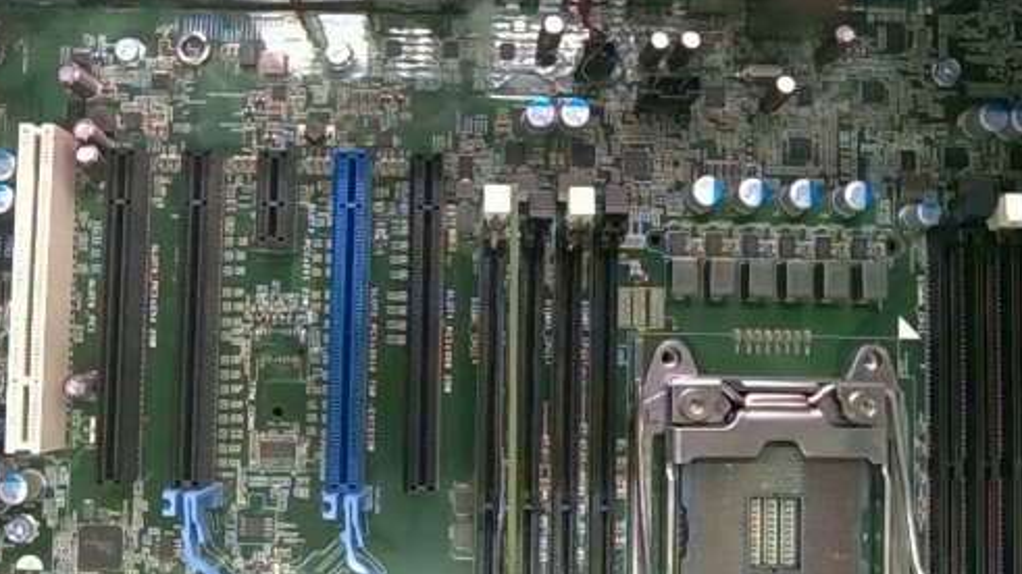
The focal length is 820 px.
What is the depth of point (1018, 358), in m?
0.22
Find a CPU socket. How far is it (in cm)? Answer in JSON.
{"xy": [775, 552], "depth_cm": 22.2}
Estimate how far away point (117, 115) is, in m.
0.23
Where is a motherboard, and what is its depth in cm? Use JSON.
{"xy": [363, 323], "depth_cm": 22.3}
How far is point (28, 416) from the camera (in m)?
0.21
